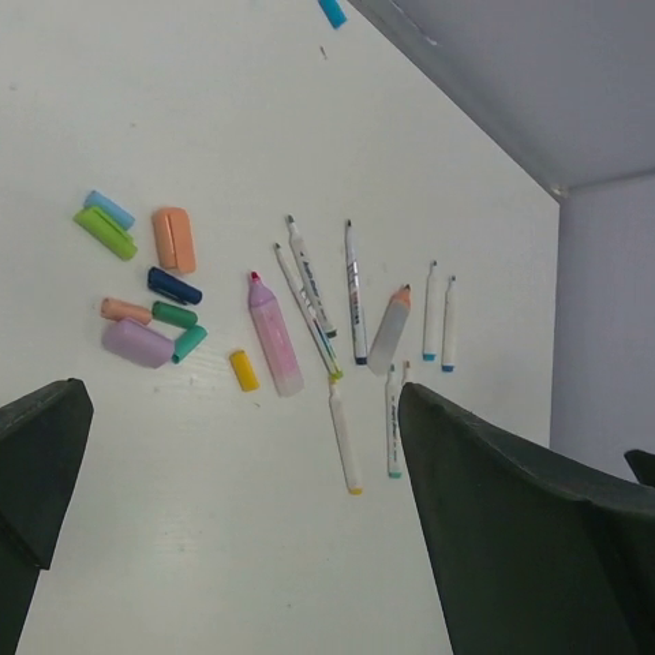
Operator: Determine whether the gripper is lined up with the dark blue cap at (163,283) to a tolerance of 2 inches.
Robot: no
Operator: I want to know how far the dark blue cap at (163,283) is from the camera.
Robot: 13.9 inches
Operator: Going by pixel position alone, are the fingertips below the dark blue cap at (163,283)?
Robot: yes
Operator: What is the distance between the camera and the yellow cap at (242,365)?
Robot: 15.8 inches
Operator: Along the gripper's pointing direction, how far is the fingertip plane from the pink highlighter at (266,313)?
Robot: 7.4 inches
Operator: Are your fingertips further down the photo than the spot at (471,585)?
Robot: no
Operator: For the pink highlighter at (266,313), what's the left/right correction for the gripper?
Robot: 0.3 inches right
